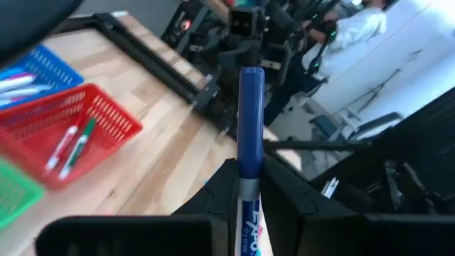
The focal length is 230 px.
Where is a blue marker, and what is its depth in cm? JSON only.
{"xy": [250, 126], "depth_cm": 9.5}
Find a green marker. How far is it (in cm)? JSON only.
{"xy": [82, 139], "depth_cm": 34.7}
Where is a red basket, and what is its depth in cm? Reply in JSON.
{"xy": [35, 123], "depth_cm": 31.3}
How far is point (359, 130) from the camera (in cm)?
227.0
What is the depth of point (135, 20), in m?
0.710
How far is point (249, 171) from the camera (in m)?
0.095
